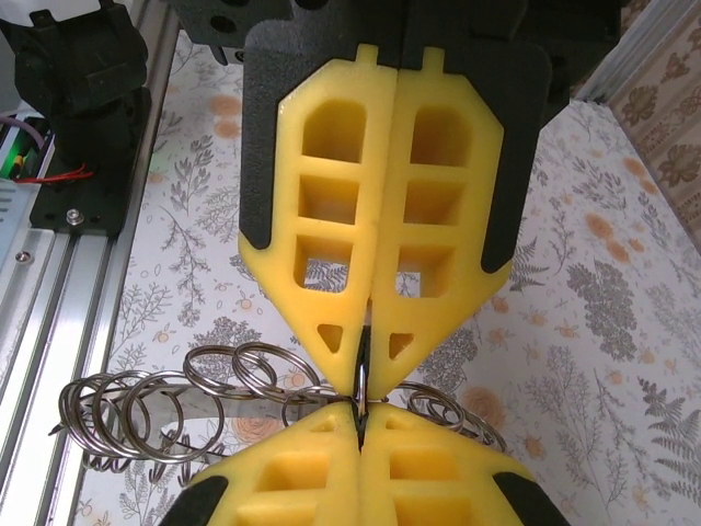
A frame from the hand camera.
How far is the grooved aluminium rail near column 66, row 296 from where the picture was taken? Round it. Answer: 34 centimetres.
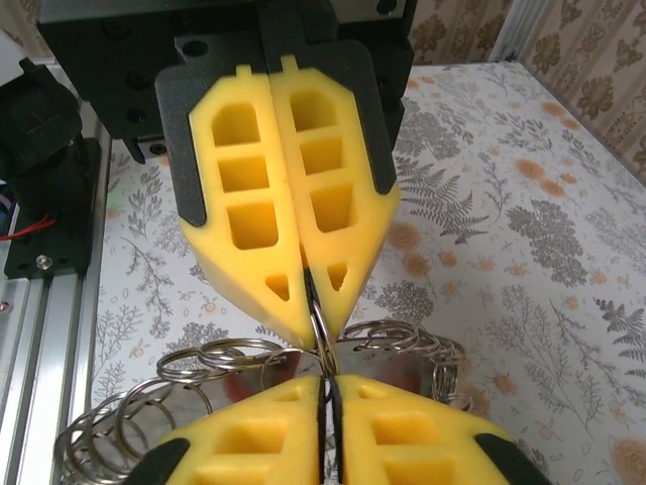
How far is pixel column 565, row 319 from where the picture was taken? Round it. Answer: 41 centimetres.
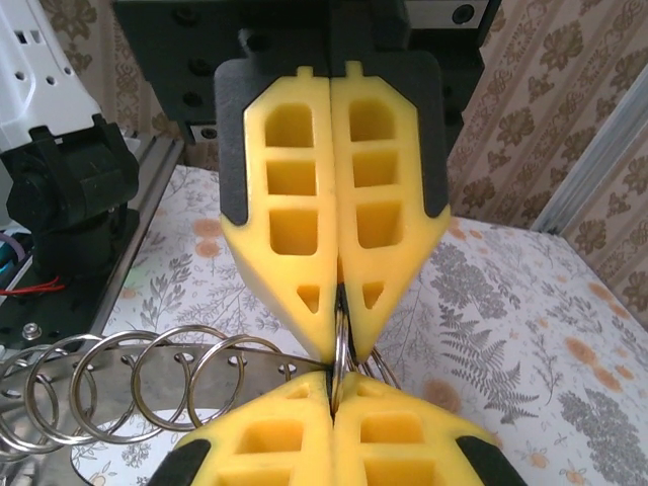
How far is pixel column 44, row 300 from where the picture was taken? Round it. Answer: 35 centimetres.
